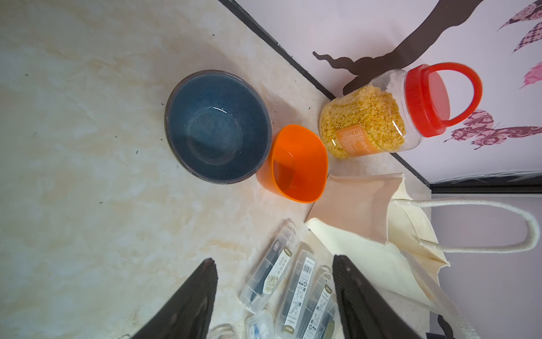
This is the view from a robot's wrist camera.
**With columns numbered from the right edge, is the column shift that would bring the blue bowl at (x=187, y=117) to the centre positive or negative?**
negative

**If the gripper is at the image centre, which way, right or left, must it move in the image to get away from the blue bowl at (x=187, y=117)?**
right

